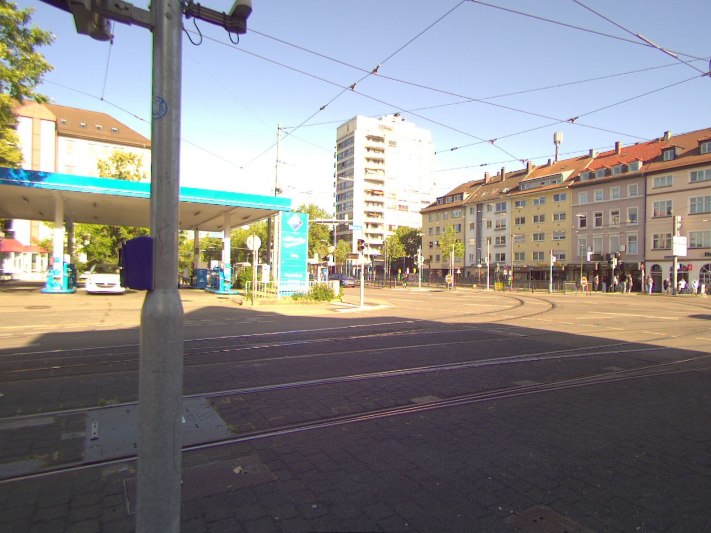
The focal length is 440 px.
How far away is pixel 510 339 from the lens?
29.2 ft

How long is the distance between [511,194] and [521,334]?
223ft

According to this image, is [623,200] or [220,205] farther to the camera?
[623,200]

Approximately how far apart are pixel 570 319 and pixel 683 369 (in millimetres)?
6934

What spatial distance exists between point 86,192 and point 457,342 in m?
20.1

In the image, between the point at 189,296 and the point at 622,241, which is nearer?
the point at 189,296

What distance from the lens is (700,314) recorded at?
15287 millimetres

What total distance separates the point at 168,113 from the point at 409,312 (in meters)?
13.1

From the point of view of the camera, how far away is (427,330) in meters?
10.0

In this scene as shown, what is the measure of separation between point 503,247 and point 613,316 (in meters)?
61.9

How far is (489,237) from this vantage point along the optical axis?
7642 cm

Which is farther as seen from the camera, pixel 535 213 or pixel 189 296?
pixel 535 213

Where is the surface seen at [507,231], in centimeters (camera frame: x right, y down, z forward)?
(2527, -558, 7304)

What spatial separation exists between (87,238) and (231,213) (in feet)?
80.8

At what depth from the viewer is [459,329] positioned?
415 inches

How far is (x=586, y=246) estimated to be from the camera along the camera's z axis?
6118 cm

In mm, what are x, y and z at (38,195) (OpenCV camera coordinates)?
(-15957, -3440, 21943)

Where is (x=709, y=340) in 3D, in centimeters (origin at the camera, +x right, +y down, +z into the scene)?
(753, 152, 935)

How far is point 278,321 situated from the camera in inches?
469

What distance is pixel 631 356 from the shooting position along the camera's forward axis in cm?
731

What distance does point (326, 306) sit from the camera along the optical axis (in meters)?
17.4

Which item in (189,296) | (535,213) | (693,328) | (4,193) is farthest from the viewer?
(535,213)

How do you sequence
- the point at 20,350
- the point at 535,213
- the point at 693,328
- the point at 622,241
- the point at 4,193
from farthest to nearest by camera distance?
the point at 535,213 > the point at 622,241 > the point at 4,193 > the point at 693,328 > the point at 20,350
